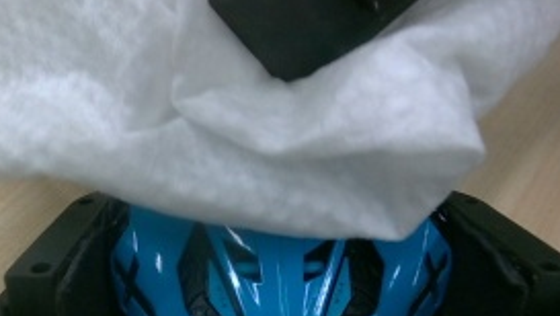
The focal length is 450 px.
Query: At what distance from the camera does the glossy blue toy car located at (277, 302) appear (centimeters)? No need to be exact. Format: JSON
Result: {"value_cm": 7}
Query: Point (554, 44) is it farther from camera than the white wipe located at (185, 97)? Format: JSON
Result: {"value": true}
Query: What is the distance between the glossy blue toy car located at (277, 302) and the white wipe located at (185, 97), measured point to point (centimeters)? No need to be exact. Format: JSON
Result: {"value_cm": 4}
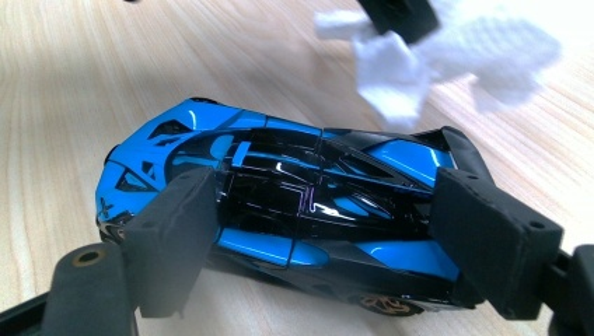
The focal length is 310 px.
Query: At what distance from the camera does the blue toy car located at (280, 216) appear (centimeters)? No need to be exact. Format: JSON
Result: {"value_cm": 10}
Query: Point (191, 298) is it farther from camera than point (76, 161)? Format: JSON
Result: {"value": false}
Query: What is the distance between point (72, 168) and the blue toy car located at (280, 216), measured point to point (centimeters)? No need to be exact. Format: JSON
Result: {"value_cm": 11}
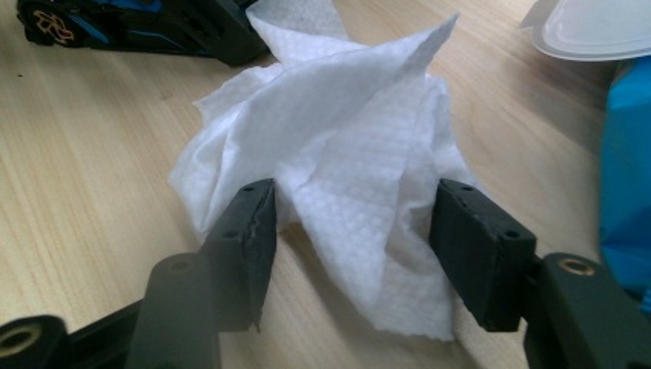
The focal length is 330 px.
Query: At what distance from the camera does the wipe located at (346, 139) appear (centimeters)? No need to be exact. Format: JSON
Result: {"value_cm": 9}
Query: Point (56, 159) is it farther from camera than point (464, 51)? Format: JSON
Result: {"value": false}
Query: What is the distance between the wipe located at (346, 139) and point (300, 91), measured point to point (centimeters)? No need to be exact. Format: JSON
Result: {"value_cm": 2}
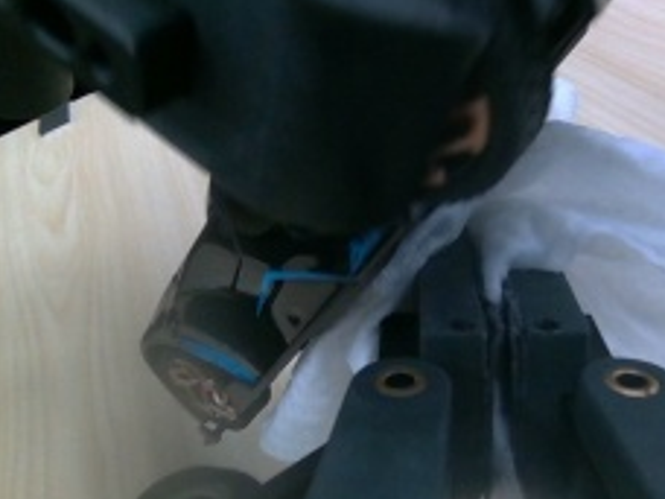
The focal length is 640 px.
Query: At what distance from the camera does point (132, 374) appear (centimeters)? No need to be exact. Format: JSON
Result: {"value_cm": 24}
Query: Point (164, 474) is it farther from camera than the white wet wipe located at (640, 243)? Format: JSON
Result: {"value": true}
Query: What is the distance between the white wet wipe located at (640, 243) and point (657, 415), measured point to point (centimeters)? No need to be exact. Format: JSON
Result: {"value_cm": 4}
